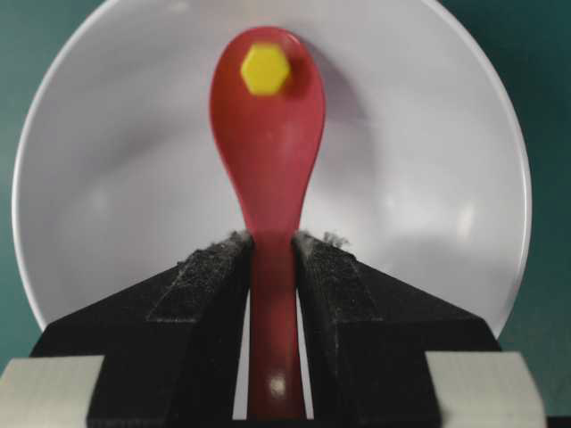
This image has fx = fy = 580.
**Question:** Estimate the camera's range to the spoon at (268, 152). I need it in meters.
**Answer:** About 0.165m

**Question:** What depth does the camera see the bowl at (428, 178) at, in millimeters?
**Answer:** About 195mm

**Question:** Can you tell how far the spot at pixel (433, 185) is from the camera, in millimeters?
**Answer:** About 194mm

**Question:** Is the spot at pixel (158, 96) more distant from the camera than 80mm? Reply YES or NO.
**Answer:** YES

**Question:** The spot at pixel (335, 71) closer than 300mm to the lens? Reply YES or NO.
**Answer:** YES

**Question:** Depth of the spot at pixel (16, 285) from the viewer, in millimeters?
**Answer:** About 250mm

